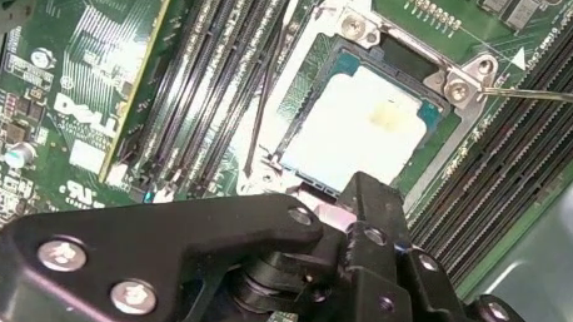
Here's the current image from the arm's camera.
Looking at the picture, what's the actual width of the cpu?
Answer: 4.3 centimetres.
